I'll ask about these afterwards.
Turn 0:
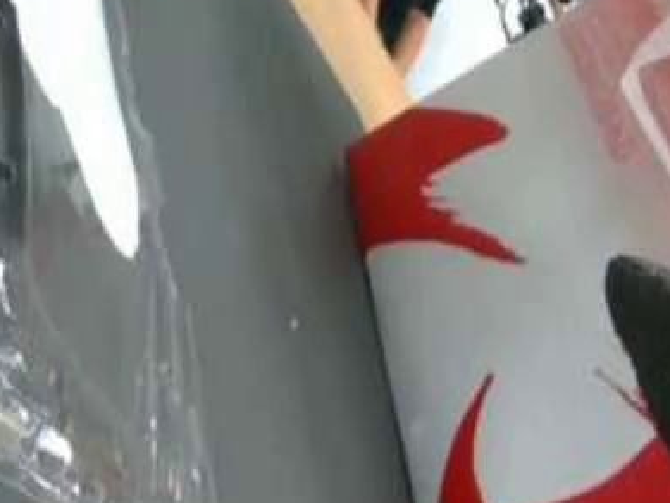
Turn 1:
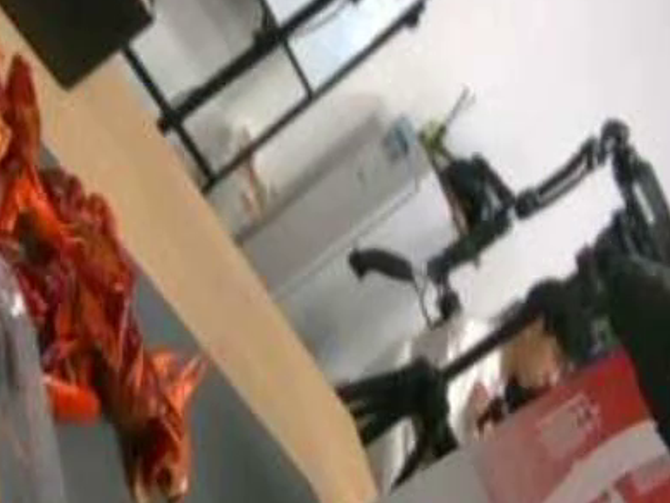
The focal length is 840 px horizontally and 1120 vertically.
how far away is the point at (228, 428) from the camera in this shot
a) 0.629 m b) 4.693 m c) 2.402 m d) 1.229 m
a)
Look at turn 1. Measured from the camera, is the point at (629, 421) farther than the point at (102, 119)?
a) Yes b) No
b)
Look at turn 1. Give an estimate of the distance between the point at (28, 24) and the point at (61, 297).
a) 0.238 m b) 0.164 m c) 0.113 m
a)
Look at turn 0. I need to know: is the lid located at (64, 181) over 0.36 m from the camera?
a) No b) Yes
a)
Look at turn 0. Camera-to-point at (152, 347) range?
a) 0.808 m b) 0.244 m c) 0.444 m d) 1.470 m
b)
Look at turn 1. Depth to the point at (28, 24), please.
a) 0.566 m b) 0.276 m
a)
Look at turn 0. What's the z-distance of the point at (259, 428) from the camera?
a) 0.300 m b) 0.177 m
a)
